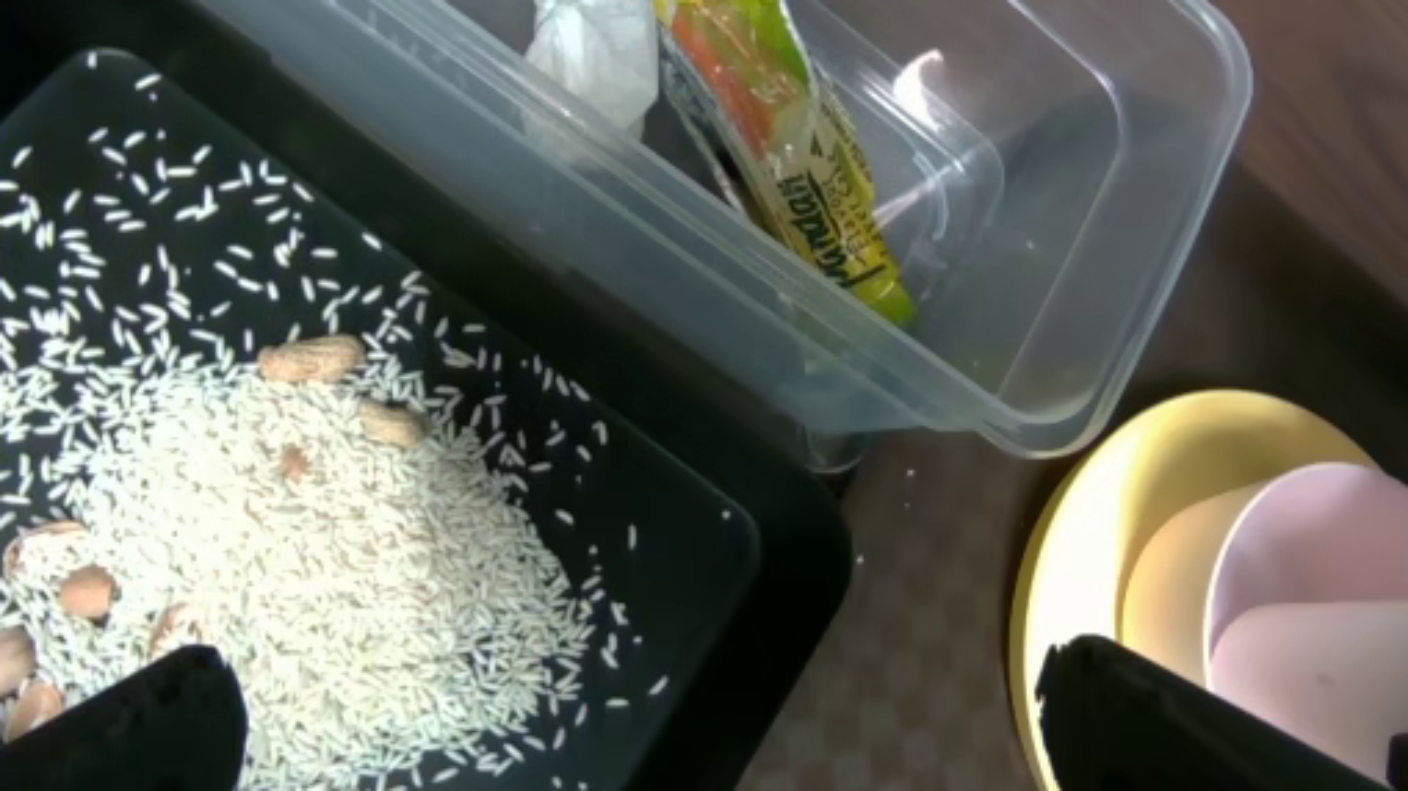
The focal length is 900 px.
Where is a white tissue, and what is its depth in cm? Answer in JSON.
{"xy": [593, 48], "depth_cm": 25.1}
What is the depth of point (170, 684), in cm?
8.5
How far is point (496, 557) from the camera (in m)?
0.256
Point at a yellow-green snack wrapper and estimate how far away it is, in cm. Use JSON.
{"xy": [753, 95], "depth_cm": 27.6}
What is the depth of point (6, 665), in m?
0.219
